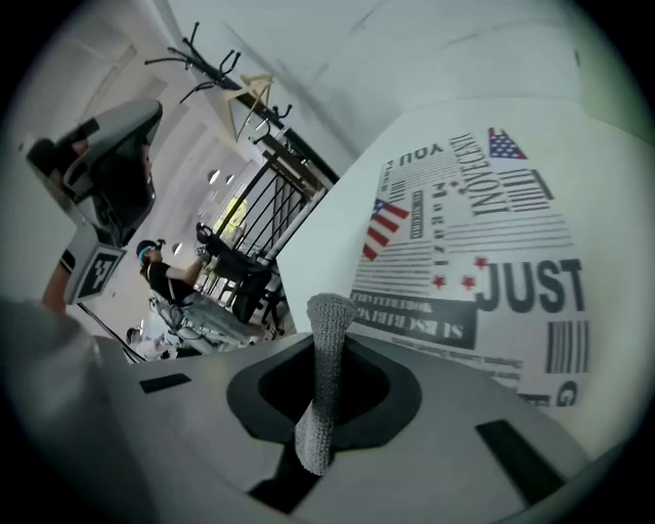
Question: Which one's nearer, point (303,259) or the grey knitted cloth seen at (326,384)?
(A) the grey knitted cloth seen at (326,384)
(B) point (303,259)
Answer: A

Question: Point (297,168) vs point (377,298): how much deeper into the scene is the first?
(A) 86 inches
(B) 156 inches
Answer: A

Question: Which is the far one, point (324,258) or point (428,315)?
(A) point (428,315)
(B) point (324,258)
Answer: B

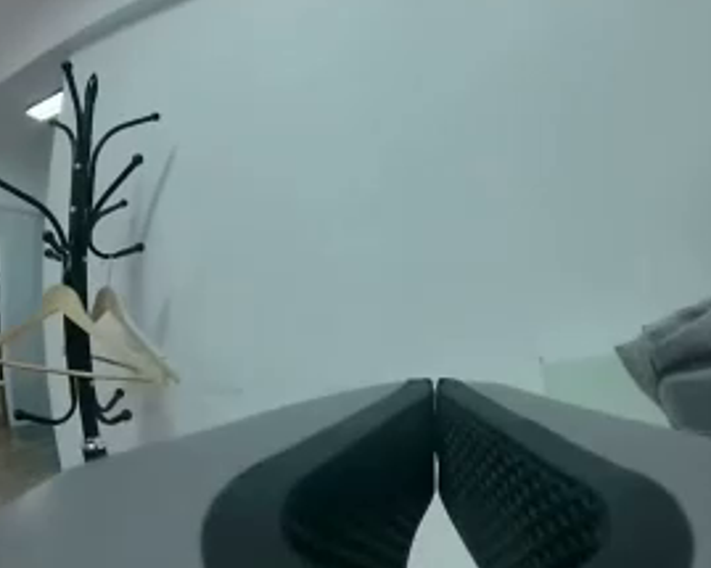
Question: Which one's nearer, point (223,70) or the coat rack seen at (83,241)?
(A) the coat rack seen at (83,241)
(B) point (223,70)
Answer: A

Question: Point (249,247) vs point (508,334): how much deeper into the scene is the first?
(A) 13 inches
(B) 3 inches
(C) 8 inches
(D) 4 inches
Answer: C

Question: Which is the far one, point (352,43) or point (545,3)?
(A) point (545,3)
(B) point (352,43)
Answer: B

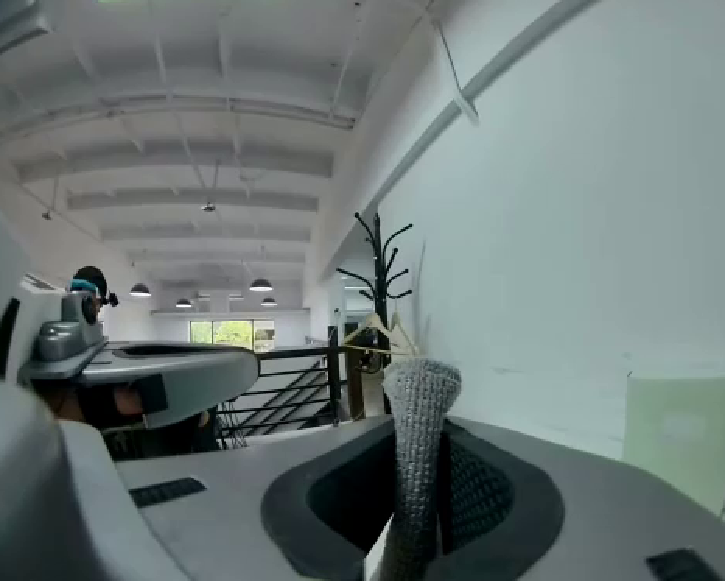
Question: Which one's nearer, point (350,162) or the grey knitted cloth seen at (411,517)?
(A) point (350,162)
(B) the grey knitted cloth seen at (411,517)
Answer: B

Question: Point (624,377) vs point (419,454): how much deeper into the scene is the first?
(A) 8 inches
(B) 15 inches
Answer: A

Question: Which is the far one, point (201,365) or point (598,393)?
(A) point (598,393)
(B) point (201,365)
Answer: A

